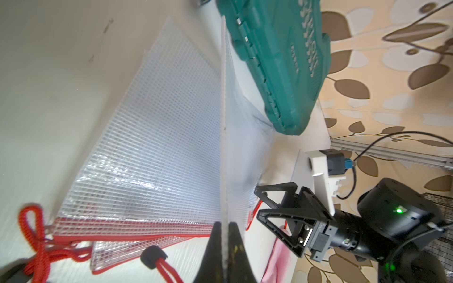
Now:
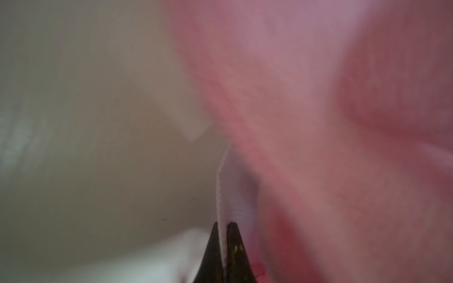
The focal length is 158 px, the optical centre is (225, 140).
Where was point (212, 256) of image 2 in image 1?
on the gripper
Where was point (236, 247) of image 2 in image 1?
on the gripper
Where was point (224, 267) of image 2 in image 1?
on the gripper
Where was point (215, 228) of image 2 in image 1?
on the gripper
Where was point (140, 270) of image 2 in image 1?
out of view
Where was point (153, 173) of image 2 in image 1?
out of view
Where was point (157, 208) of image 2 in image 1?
out of view
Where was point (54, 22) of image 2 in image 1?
out of view
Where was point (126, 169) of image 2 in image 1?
out of view
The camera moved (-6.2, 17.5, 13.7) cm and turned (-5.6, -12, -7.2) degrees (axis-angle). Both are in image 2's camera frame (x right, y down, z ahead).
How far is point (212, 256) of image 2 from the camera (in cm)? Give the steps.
Same point in image 1: it moves with the camera, so can't triangulate
Depth by eye ≈ 6.6 cm
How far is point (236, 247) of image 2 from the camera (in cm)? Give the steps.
Same point in image 1: it moves with the camera, so can't triangulate
Depth by eye ≈ 7.3 cm
